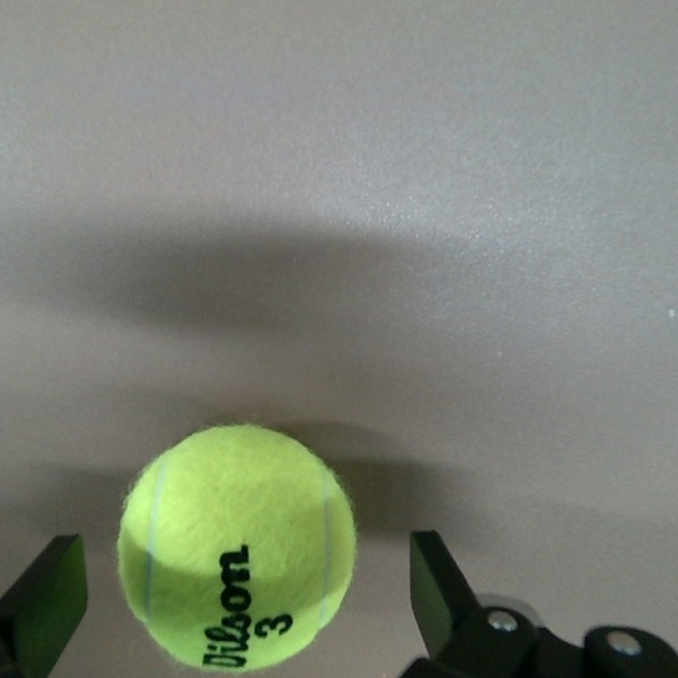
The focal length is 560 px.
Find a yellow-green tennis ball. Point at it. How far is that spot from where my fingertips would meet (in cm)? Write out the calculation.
Where the fingertips would meet: at (248, 547), depth ≈ 16.4 cm
Yellow-green tennis ball: at (235, 549), depth ≈ 13.3 cm
Ahead = object depth − fingertip depth = 13.3 − 16.4 = -3.1 cm
Right of the fingertips ≈ -0.1 cm
Down from the fingertips ≈ -1.1 cm
Total distance = √(ahead² + right² + down²) = √((-3.1)² + (-0.1)² + (-1.1)²) = 3.3 cm
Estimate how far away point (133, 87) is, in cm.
17.5
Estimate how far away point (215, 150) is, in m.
0.175
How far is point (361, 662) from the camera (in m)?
0.197
